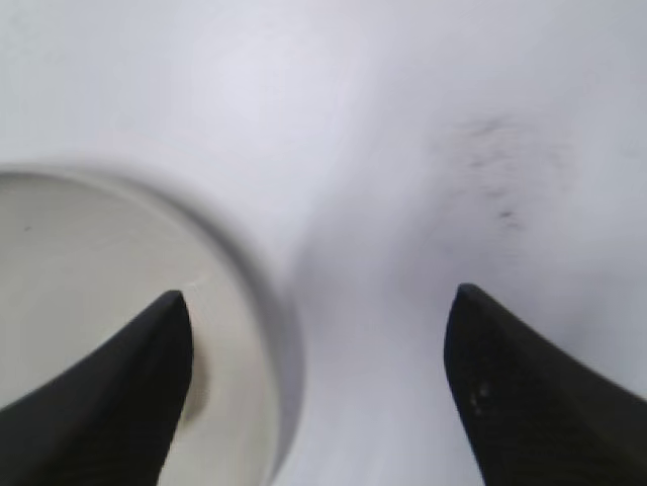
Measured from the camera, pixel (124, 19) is 199 mm away.
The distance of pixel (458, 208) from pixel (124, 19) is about 153 mm.
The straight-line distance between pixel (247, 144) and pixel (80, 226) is 85 mm.
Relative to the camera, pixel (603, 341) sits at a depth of 205 mm.
